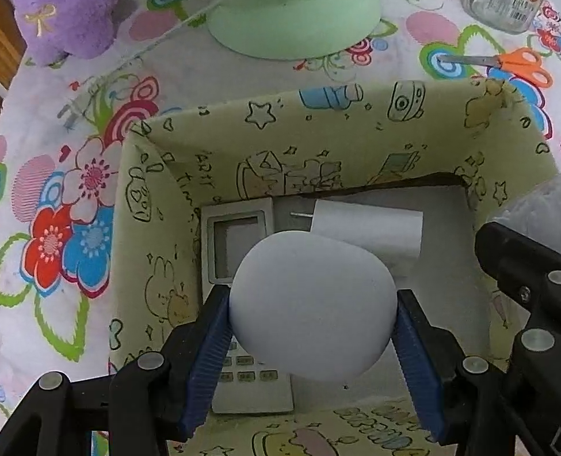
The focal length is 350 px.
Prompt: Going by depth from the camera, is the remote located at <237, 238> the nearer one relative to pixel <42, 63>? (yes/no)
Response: Yes.

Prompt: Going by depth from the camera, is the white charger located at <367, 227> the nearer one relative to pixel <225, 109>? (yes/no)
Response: No.

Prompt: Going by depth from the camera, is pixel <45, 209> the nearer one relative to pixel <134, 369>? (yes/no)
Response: No.

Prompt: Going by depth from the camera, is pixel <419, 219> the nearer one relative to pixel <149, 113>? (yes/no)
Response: Yes.

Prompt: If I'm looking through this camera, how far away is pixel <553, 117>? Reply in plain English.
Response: 9.5in.

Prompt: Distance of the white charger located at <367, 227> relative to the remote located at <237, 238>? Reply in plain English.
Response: I get 2.9in.

